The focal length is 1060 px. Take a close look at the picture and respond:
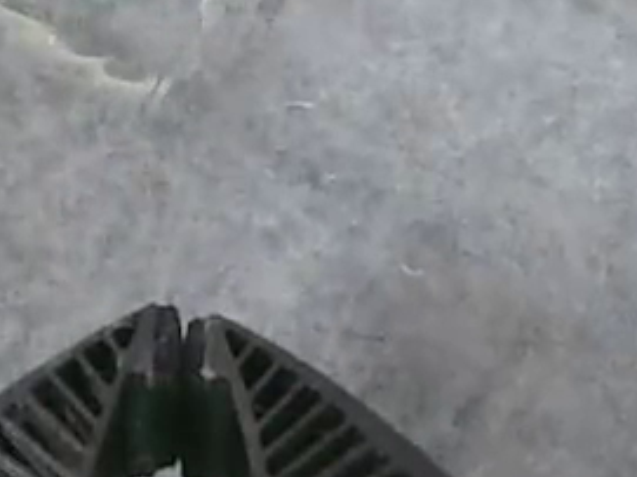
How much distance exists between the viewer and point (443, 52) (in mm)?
166

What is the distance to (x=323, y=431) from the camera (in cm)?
11.3

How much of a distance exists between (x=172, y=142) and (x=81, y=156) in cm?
1.5

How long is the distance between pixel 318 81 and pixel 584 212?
0.044 metres

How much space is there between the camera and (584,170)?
163 millimetres

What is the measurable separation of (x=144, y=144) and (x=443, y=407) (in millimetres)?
60

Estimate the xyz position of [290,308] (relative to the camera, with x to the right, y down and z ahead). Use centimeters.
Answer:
(-0.4, 1.1, 16.3)

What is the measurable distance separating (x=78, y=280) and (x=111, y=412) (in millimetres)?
55

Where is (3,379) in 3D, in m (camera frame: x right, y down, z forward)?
(-0.049, 0.022, 0.163)

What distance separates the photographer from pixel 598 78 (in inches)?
6.46

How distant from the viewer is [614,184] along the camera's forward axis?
0.532 ft

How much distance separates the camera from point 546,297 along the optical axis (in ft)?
0.528

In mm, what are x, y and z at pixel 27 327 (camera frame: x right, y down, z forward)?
(-45, 14, 164)

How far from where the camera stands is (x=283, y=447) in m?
0.109

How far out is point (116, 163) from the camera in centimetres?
16.6

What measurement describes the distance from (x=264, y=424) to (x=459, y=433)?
0.054 meters

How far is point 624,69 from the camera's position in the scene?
164 mm
